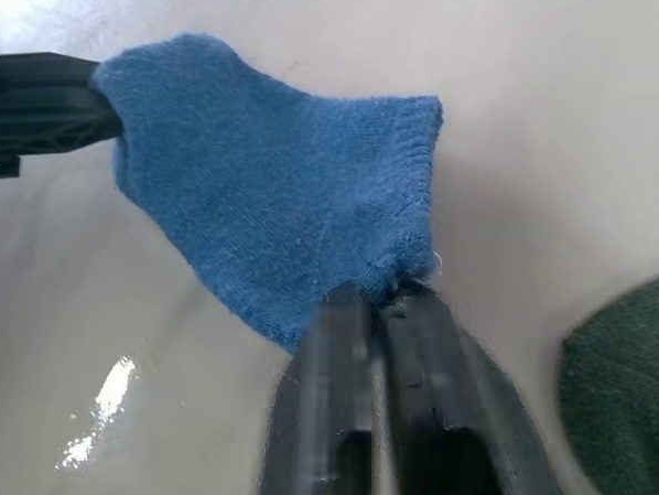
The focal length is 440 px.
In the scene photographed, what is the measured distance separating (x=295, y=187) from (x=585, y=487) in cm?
11.3

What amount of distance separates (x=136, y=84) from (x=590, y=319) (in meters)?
0.16

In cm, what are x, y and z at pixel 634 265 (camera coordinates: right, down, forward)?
(8.9, 0.5, 12.6)

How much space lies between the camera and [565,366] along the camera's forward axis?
0.396 feet

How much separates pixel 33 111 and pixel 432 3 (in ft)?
0.54

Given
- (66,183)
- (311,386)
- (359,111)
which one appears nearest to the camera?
(311,386)

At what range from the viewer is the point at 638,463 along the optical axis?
0.344 feet

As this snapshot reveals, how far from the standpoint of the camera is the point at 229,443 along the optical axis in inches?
5.78

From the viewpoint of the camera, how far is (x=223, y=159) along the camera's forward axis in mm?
146

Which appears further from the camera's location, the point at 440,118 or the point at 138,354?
the point at 138,354

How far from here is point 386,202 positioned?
0.10m

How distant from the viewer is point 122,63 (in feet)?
0.49

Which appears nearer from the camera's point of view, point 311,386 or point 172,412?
point 311,386

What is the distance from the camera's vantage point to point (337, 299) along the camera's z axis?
0.264ft

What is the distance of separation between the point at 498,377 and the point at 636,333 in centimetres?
7.5

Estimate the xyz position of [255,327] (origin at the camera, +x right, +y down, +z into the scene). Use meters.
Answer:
(-0.020, 0.022, 0.118)

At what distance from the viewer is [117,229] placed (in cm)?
19.5

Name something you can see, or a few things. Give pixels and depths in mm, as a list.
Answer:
- dark green sock (633,393): 109 mm
